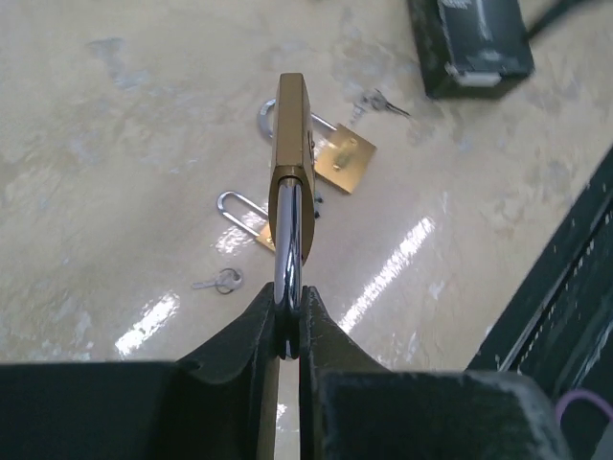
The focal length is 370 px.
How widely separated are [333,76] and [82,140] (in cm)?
24.5

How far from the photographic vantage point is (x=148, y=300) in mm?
310

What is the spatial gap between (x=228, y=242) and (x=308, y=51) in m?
0.216

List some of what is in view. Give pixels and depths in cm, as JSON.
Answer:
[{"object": "large padlock", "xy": [347, 160], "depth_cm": 35.4}]

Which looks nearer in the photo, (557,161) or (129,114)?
(129,114)

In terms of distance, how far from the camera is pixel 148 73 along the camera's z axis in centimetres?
34.6

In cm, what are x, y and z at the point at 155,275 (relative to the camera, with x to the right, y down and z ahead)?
(-13.3, 3.6, 31.5)

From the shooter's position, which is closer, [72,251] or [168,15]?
[72,251]

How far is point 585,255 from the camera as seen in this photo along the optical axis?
0.409 m

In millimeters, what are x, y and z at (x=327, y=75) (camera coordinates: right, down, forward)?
(15, -163, 384)

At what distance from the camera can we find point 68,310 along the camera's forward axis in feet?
0.973

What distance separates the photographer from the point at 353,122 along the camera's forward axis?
380 mm

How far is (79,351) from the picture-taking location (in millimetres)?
293

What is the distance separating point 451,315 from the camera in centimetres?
36.4

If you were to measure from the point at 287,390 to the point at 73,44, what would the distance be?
36.5 cm

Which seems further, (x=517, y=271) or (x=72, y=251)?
(x=517, y=271)

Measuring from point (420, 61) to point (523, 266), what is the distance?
246 millimetres

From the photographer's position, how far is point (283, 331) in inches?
4.41
